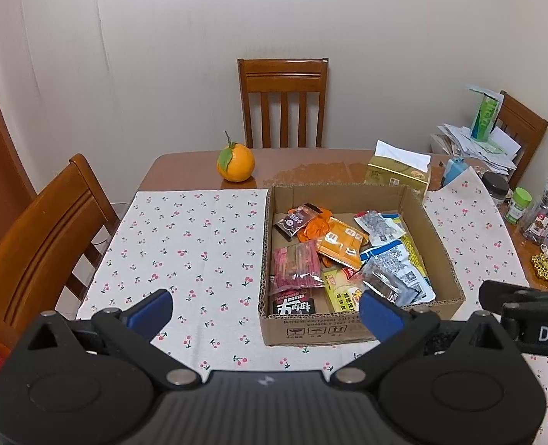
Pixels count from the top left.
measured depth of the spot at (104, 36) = 96.7 cm.
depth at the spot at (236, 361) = 32.5 cm.
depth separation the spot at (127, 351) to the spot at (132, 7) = 82.9 cm.
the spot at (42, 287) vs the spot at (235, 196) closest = The spot at (42, 287).
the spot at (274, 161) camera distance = 66.9 cm.
